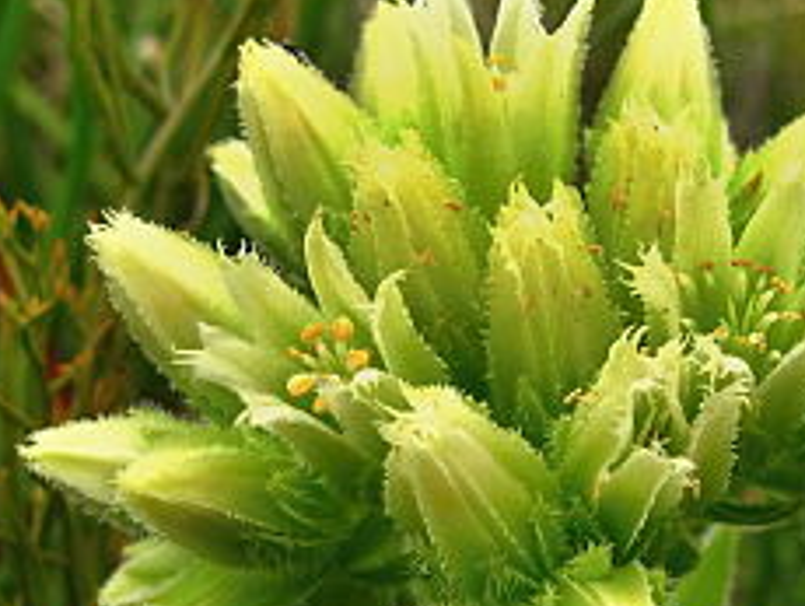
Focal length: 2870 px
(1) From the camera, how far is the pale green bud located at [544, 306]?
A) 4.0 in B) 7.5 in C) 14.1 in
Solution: B
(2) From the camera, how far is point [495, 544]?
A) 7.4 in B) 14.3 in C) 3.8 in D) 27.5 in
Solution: A
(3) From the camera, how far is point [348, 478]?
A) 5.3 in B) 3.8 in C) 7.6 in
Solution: C
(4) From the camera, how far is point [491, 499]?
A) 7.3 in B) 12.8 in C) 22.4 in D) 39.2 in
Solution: A
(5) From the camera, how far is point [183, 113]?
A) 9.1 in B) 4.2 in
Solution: A
